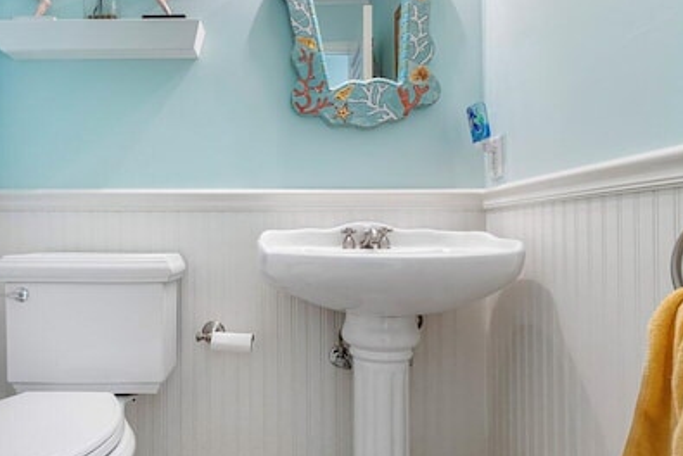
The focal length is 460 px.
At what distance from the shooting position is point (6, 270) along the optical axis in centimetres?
105

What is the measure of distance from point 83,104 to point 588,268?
4.58 feet

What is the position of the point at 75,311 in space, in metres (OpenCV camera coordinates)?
(-0.68, 0.21, 1.08)

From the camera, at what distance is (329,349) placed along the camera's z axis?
138 centimetres

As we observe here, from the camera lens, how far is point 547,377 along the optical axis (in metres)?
1.13

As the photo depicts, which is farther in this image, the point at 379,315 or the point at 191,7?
the point at 191,7

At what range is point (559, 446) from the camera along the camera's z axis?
1.08 meters

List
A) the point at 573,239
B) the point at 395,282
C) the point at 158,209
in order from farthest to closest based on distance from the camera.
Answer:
the point at 158,209 > the point at 573,239 > the point at 395,282

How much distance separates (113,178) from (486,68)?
1175 mm

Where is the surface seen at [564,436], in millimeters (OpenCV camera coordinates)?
(472, 456, 1064)

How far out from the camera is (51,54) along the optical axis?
129 centimetres

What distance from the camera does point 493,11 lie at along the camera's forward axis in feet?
4.78

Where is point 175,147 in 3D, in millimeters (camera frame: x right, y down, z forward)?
(-514, -243, 1370)

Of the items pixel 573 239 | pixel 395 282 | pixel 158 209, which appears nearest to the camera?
pixel 395 282

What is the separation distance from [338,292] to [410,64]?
84 cm

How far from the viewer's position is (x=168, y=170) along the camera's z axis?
136 centimetres

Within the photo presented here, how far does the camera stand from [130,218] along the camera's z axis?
4.32ft

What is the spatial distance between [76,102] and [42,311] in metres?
0.65

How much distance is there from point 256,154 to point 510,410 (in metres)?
1.02

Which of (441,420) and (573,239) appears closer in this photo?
(573,239)

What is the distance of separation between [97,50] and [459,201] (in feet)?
3.78

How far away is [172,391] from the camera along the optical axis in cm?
131

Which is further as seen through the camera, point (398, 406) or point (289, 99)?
point (289, 99)
